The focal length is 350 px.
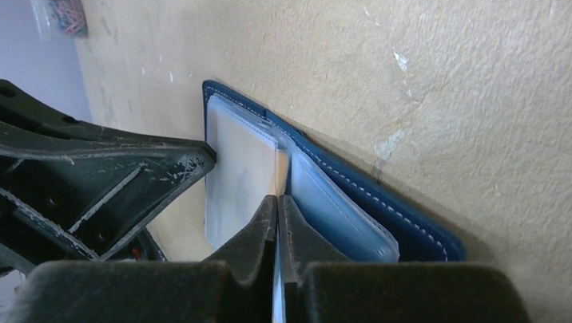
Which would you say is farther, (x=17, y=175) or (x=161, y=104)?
(x=161, y=104)

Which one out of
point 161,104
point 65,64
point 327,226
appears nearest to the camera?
point 327,226

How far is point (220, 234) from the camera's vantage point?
21.0cm

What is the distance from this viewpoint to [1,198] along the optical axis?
15.7 cm

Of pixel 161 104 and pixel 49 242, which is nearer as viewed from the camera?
pixel 49 242

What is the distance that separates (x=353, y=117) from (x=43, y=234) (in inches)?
6.38

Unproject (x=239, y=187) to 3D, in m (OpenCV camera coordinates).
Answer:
(-0.024, 0.013, 0.178)

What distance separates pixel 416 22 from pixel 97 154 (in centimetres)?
14.7

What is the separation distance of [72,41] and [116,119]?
0.952 feet

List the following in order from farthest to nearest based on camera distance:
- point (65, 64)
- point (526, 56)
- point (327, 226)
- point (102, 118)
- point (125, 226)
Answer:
point (65, 64) → point (102, 118) → point (125, 226) → point (327, 226) → point (526, 56)

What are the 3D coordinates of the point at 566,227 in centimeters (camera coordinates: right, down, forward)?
(6.0, 1.4, 7.4)

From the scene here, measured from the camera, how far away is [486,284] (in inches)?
1.29

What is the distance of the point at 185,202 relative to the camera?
0.30m

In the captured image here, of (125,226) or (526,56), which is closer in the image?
(526,56)

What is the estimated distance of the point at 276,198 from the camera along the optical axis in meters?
0.14

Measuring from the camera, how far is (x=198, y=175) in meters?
0.18

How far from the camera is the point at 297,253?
8.4 cm

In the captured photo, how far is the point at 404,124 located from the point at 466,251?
39 mm

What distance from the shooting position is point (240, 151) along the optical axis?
0.560 ft

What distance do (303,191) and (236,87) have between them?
70 millimetres

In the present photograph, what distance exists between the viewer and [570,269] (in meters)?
0.08

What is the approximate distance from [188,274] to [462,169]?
0.08 metres

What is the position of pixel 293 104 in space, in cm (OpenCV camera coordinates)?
(0.3, -2.3, 14.1)
